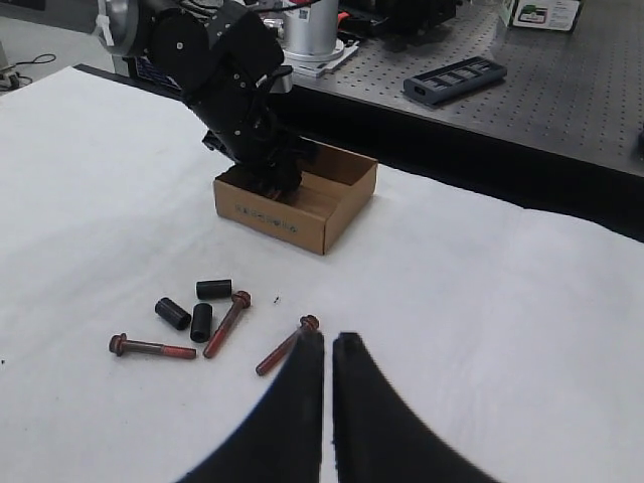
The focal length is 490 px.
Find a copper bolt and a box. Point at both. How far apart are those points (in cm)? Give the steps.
Copper bolt: pixel (119, 344), depth ≈ 43.6 cm
Box: pixel (338, 183), depth ≈ 66.9 cm
Difference across the image ≈ 25.5 cm
Depth difference = 66.9 − 43.6 = 23.3 cm
Total distance = √(difference across the image² + depth difference²) = √(25.5² + 23.3²) = 34.5 cm
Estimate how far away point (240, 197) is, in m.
0.567
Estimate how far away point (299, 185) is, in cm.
65.9
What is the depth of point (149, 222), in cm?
58.3
